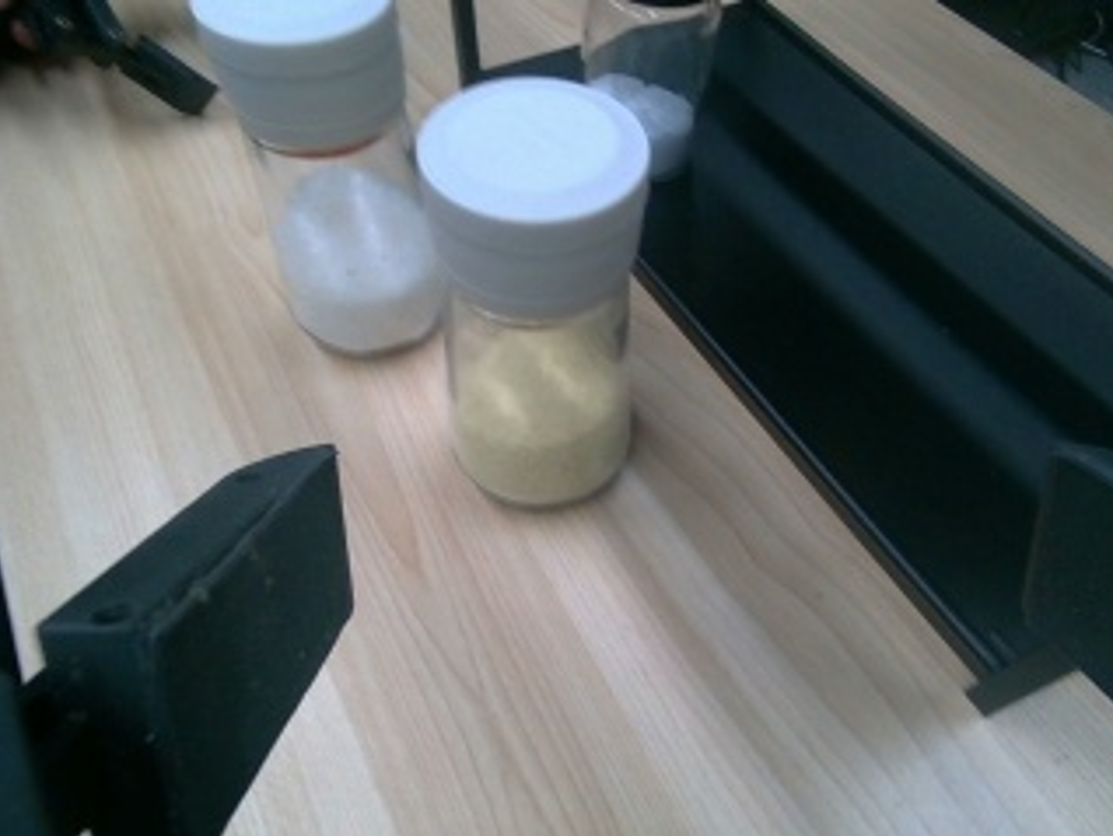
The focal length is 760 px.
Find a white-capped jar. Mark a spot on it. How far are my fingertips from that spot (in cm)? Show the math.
Where the fingertips would meet: pixel (670, 480), depth ≈ 11.2 cm
White-capped jar: pixel (533, 148), depth ≈ 17.9 cm
Ahead = object depth - fingertip depth = 17.9 - 11.2 = 6.7 cm
Right of the fingertips ≈ -2.7 cm
Down from the fingertips ≈ -7.3 cm
Straight-line distance = √(ahead² + right² + down²) = √(6.7² + (-2.7)² + (-7.3)²) = 10.3 cm
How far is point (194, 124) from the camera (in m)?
0.390
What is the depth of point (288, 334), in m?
0.314
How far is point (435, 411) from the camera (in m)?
0.297
